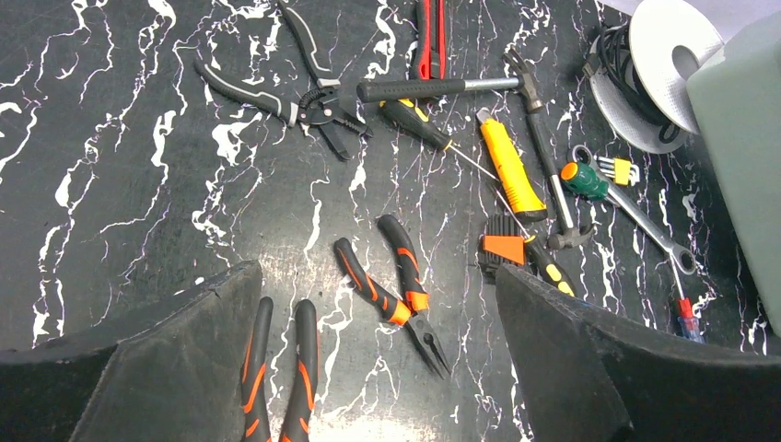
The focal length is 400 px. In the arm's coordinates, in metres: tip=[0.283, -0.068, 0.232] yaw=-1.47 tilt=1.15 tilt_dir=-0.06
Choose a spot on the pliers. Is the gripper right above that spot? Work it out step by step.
Pliers: at (402, 313)
Going straight down, the gripper lands at: (294, 302)
Gap right in the picture ~ 0.095 m
Gap up in the picture ~ -0.009 m
Picture right, in the arm's axes = (cos(yaw), sin(yaw)) = (cos(-1.47), sin(-1.47)) = (0.101, -0.995)
Picture up, in the arm's axes = (-sin(yaw), cos(yaw)) = (0.995, 0.101)
Move = gap right * picture right + gap up * picture up = 0.095 * (0.101, -0.995) + (-0.009) * (0.995, 0.101) = (0.001, -0.095) m
Target = tip + move = (0.283, -0.068) + (0.001, -0.095) = (0.284, -0.163) m
Distance to move = sqrt(0.001**2 + (-0.095)**2) = 0.095 m
Lined up (within 0.02 m)? 0.095 >= 0.02, so no
